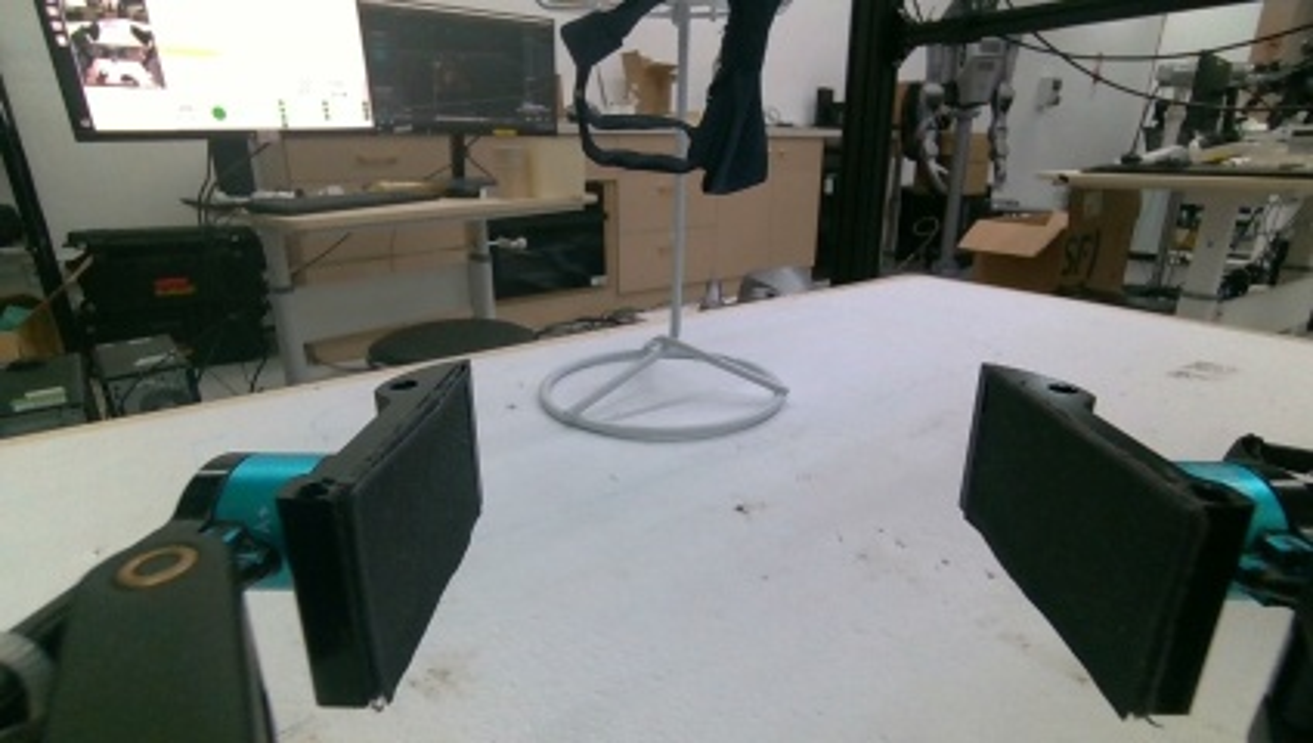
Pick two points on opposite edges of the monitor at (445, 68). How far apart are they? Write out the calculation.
Physical size ≈ 50.4 cm
Opposite edges: (370, 68), (552, 68)
Size in the image = 552 − 370 = 182 px
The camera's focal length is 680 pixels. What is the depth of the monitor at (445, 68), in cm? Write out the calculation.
Distance from the camera = focal length × physical size ÷ size in the image = 680 × 50.4 ÷ 182 = 188.3 cm
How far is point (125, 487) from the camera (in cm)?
28.1
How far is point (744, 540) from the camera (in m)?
0.243
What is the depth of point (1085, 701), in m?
0.172
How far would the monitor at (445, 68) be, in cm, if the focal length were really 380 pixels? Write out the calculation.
Distance from the camera = focal length × physical size ÷ size in the image = 380 × 50.4 ÷ 182 = 105.2 cm
